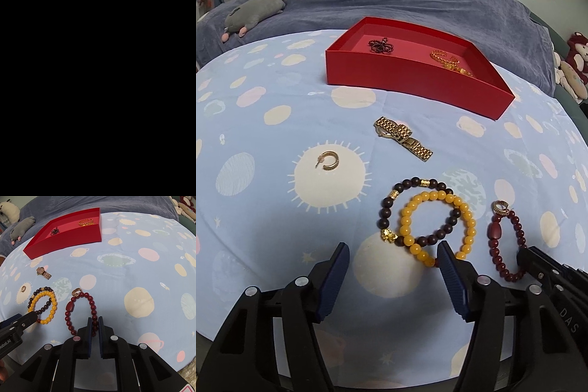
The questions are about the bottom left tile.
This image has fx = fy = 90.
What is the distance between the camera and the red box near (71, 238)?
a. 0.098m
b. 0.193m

b.

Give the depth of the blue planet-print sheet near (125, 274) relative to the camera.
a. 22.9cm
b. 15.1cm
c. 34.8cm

b.

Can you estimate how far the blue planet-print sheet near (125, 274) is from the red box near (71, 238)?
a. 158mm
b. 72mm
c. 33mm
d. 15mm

a.

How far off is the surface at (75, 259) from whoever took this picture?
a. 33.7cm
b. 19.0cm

b.

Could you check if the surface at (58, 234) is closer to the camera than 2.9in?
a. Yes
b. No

b.

